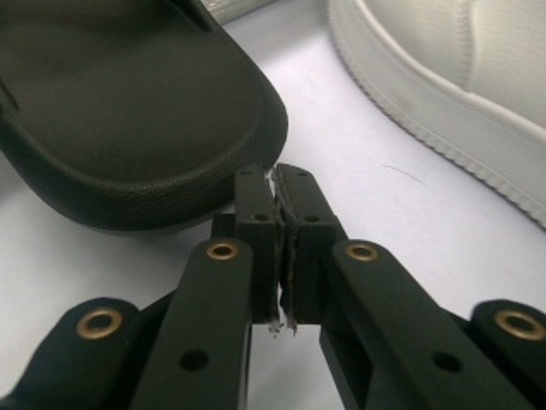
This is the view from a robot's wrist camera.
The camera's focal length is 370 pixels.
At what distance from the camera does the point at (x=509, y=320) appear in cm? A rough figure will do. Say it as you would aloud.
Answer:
six centimetres
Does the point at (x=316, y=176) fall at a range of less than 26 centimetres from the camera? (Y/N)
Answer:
Y
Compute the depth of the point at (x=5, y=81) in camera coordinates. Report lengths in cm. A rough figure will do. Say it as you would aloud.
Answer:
twelve centimetres
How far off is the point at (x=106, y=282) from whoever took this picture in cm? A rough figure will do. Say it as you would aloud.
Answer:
thirteen centimetres
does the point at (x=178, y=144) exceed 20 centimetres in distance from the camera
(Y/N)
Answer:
N
